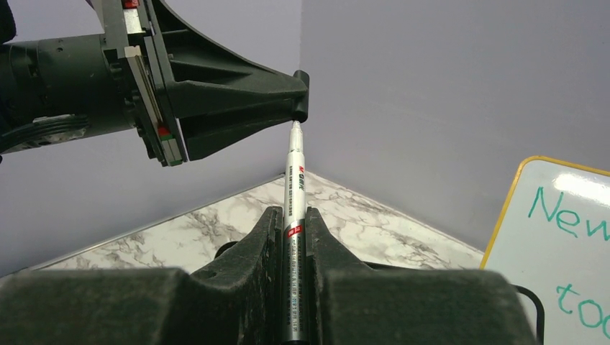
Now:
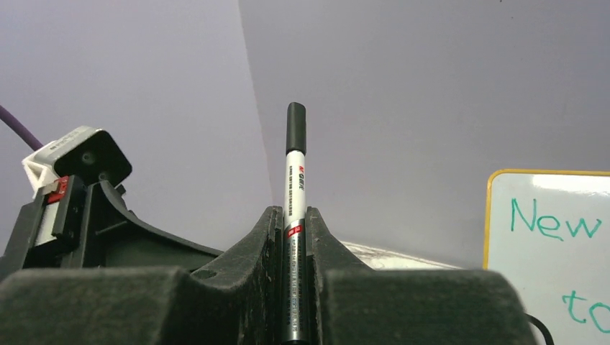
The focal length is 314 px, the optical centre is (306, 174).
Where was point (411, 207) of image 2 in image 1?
[431, 174]
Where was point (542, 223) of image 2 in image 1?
[562, 216]
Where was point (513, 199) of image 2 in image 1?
[540, 187]
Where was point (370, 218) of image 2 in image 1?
[386, 176]
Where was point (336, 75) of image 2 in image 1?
[391, 21]
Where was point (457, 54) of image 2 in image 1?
[530, 23]
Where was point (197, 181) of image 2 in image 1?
hidden
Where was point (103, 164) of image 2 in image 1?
moved
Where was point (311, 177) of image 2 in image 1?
[338, 123]
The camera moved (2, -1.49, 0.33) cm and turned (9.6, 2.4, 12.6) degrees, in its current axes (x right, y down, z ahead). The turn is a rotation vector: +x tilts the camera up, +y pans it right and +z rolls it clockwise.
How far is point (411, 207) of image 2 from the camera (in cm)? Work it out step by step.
Match in image 1: (431, 174)
Lens distortion: small
With the camera's turn undone = (431, 174) rotated by (-9.6, -2.4, -12.6) degrees = (420, 200)
Shift in x = 420 - 411 = 9 px, too small to triangulate
Estimated depth ≈ 67.7 cm
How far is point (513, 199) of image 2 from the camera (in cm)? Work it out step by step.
Match in image 1: (540, 187)
Lens distortion: small
With the camera's turn undone = (540, 187) rotated by (-9.6, -2.4, -12.6) degrees = (525, 190)
Shift in x = 525 - 513 = 12 px
Pixels from centre = 525 - 306 = 219 px
Depth = (focal length · move right - pixels from centre · move ahead) / shift = (314 · 2 - 219 · 0.33) / 12 = (628 - 72.27) / 12 = 555.73 / 12 = 46.3 cm
